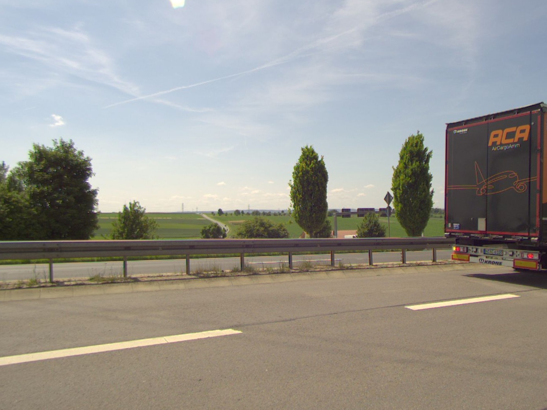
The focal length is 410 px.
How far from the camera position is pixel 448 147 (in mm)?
11174

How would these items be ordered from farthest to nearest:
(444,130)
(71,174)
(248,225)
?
(248,225) → (71,174) → (444,130)

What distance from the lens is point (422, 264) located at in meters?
11.6

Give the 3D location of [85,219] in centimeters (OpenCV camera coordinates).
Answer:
(-1681, 123, 3748)

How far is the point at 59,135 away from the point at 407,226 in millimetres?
31666

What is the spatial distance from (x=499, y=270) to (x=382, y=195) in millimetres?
14071

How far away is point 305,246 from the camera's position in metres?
10.3

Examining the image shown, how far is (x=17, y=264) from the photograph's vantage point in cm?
1344

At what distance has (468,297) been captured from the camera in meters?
7.40

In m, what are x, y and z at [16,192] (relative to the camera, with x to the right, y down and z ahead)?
(-19.88, -0.94, 32.58)

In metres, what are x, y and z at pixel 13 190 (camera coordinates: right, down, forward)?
(-20.37, -1.08, 33.01)

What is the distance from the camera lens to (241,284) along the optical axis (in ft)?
28.0

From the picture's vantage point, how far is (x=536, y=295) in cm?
783

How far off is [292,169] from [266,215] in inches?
731

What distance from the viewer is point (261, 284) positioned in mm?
8619

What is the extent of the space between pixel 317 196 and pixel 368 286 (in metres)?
22.0

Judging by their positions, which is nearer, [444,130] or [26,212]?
[444,130]

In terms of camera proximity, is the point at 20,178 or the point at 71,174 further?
the point at 71,174

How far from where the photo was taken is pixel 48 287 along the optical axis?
728cm

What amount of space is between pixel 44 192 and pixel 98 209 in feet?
18.0

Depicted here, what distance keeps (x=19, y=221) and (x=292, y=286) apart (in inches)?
1200

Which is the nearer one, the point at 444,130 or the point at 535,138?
the point at 535,138

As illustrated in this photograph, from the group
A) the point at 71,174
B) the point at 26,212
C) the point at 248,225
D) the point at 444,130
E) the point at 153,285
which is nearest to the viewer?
the point at 153,285
